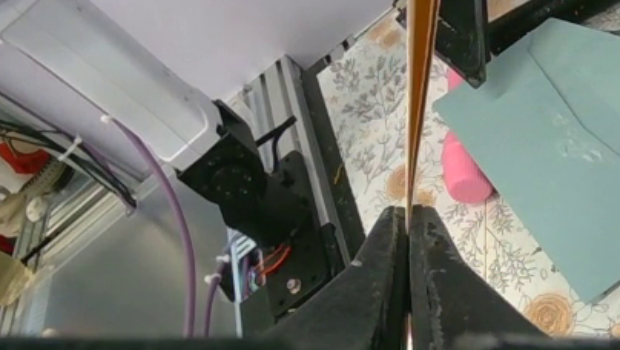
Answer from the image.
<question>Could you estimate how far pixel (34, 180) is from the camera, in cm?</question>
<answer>roughly 115.1 cm</answer>
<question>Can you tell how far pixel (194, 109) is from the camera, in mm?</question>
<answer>roughly 580 mm</answer>
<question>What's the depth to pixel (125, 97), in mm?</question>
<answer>roughly 553 mm</answer>
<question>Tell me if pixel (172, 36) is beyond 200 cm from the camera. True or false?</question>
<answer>false</answer>
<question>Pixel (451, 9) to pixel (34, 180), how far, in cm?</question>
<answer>roughly 86.5 cm</answer>
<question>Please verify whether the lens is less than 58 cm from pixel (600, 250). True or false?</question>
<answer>true</answer>
